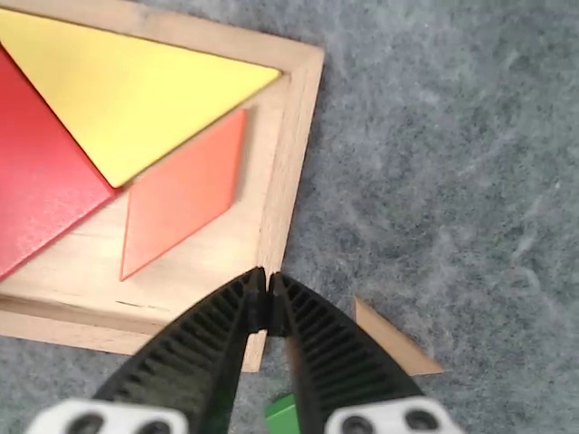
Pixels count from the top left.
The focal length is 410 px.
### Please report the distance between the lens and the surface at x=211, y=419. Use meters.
about 0.079 meters

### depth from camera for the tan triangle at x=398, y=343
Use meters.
about 0.165 meters

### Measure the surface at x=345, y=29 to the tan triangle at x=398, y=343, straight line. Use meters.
about 0.121 meters

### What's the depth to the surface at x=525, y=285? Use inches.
about 6.7 inches

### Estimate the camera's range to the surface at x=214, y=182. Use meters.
about 0.148 meters

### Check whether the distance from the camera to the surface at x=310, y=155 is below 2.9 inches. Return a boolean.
false

